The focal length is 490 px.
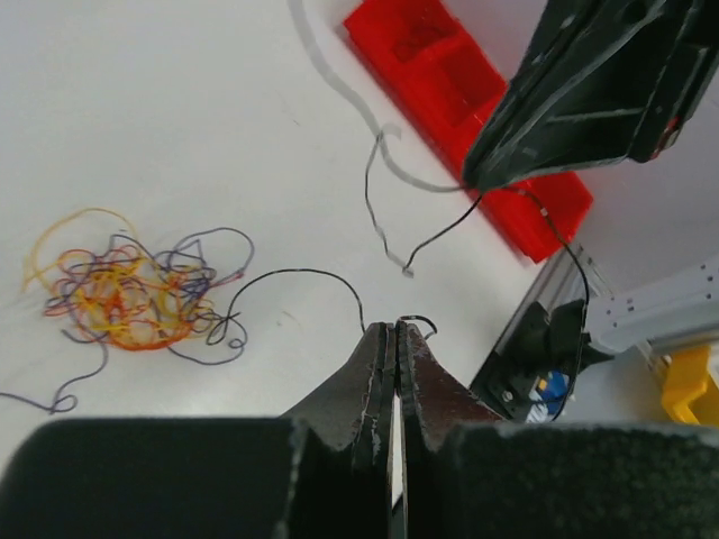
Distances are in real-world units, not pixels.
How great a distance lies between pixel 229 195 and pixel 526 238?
465 millimetres

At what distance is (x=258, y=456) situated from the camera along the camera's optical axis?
0.103 feet

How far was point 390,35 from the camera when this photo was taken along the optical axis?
0.80 metres

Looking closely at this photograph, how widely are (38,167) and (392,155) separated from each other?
0.44m

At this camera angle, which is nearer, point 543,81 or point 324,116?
point 543,81

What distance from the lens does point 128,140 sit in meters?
0.54

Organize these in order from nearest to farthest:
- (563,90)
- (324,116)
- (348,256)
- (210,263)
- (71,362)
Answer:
(563,90), (71,362), (210,263), (348,256), (324,116)

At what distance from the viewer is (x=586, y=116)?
195 mm

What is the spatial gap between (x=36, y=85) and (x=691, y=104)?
0.57m

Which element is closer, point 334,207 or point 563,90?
point 563,90

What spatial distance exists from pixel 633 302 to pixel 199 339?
1.570 ft

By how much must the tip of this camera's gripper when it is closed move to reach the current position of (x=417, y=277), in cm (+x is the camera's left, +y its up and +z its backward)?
(-6.9, 0.8, -52.0)

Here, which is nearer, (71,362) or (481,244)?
(71,362)

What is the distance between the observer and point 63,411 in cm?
42.2

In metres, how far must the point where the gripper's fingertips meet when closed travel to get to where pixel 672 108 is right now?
0.15

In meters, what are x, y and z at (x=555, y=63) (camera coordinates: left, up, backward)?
(-0.074, 0.078, -0.177)

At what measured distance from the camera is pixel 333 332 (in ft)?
1.88

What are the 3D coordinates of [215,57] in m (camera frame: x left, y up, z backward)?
(0.181, 0.268, -0.629)

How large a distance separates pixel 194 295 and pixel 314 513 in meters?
0.50

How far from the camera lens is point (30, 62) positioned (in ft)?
1.69

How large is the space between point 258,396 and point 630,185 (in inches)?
27.49

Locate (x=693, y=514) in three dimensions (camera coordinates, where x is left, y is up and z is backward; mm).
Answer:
(-20, -15, -27)

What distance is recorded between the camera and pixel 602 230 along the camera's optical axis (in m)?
0.87

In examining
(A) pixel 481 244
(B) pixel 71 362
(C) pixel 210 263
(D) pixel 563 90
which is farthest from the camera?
(A) pixel 481 244

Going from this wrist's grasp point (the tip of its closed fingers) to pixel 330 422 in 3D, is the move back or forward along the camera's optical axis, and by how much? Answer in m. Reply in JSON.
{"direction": "back", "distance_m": 0.075}

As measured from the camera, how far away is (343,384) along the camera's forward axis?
0.09 m

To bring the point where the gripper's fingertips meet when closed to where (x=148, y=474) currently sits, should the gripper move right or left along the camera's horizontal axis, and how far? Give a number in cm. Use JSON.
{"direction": "left", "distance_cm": 2.5}
